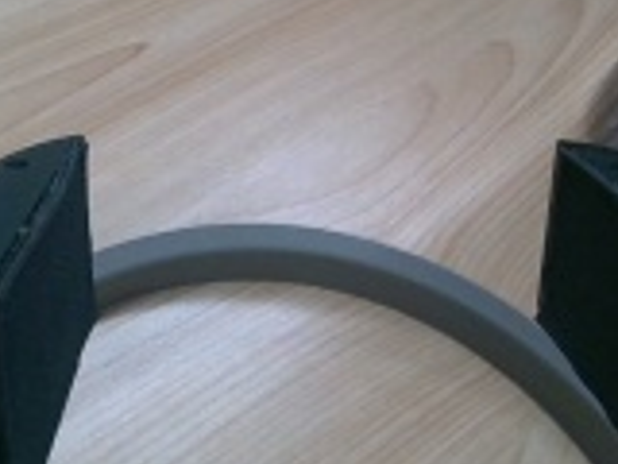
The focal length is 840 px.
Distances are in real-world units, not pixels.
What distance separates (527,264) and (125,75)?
5.12 inches

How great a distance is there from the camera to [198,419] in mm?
199

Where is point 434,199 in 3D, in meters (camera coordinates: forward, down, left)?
(0.254, -0.010, -0.037)

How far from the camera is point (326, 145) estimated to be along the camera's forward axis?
251 millimetres

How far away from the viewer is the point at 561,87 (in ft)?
0.975

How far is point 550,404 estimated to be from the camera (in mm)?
227

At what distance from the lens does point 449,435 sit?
0.713 feet

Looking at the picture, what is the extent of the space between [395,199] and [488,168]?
0.037m

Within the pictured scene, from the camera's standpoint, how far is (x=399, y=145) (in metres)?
0.260

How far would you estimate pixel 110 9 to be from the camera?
0.826 ft

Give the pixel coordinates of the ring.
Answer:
(415, 295)

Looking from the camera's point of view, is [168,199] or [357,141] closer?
[168,199]

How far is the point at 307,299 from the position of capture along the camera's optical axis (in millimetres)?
224

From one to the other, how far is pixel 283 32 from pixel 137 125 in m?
0.064

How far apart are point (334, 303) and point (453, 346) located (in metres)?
0.034

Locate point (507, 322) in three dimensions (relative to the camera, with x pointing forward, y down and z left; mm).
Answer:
(221, 23, -50)

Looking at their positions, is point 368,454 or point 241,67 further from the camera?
point 241,67

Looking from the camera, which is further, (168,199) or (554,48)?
(554,48)
